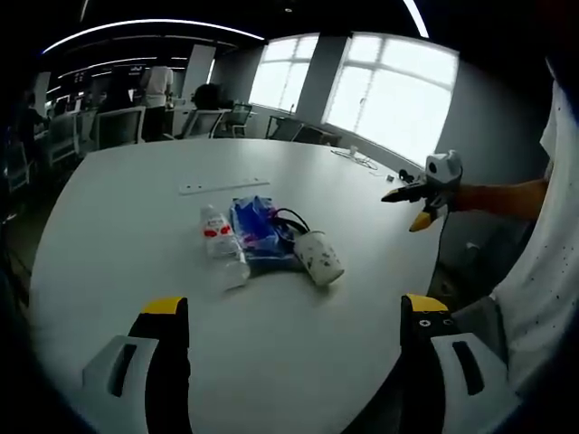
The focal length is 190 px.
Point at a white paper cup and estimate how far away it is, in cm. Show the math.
Pixel: (312, 248)
Opposite edges: (304, 234), (331, 281)
Size in pixels = √((331 − 304)² + (281 − 234)²) = 54 px
True size ≈ 9.3 cm
Distance = focal length × true size / size in pixels = 190 × 9.3 / 54 = 32.7 cm
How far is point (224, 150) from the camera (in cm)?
82.6
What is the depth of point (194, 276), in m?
0.27
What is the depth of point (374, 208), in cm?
70.9
